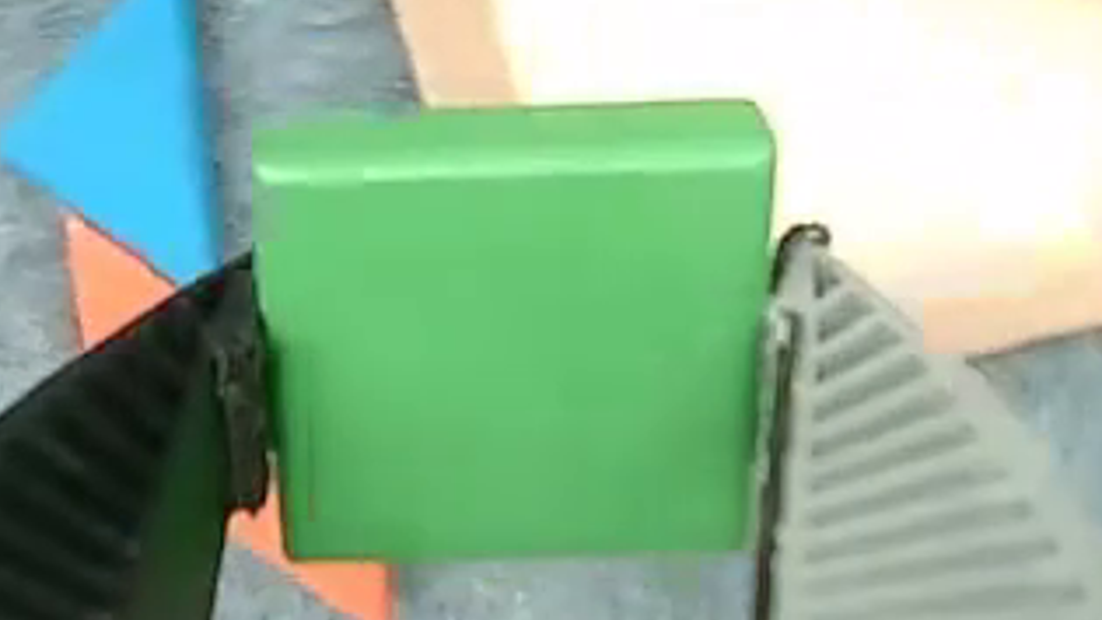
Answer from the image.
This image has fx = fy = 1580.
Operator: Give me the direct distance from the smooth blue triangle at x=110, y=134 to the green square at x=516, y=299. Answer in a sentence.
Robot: The actual distance between the smooth blue triangle at x=110, y=134 and the green square at x=516, y=299 is close to 0.076 meters.
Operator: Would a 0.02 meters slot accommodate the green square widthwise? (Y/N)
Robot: N
